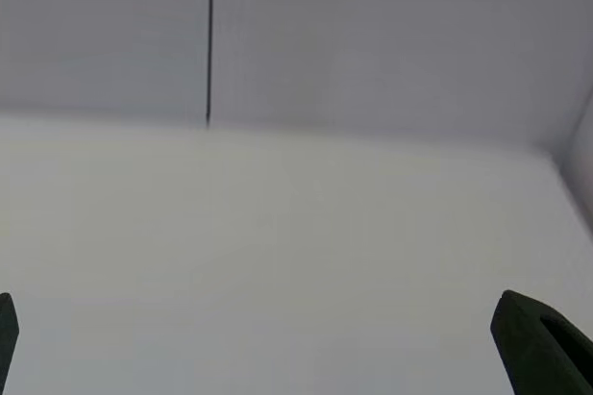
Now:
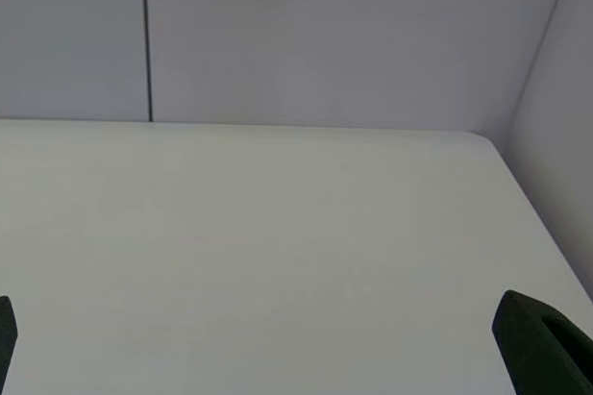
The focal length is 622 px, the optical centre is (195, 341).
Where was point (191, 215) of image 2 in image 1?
[243, 216]
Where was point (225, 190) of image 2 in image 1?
[277, 193]
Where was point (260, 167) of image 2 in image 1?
[314, 171]
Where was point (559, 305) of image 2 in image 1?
out of view
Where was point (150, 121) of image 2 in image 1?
[207, 121]
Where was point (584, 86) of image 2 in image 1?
out of view
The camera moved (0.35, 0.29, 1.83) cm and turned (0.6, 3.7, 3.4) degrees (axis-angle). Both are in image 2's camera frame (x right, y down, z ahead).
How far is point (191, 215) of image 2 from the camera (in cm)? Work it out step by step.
In image 1: (243, 216)
Lens distortion: small
With the camera's turn undone = (243, 216) rotated by (-0.6, -3.7, -3.4) degrees = (195, 222)
Shift in y = 222 − 215 = 7 px, too small to triangulate
Depth ≈ 56.5 cm
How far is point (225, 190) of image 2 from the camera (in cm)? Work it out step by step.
In image 1: (277, 193)
Lens distortion: small
With the camera's turn undone = (277, 193) rotated by (-0.6, -3.7, -3.4) degrees = (228, 197)
Shift in y = 197 − 190 = 7 px, too small to triangulate
Depth ≈ 60.0 cm
